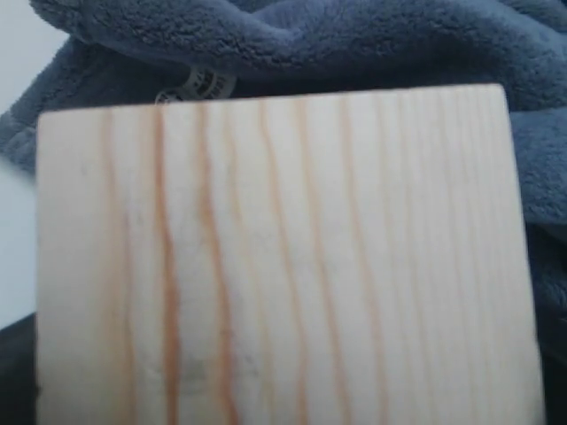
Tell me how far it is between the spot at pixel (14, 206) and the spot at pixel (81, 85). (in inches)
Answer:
2.6in
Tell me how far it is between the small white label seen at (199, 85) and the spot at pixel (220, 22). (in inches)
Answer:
2.0in
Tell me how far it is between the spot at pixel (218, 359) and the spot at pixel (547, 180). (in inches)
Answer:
4.2in
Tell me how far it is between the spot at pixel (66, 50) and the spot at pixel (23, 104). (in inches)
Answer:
1.2in
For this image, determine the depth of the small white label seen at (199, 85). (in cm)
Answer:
18.2cm
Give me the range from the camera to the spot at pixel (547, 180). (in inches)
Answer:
4.7in
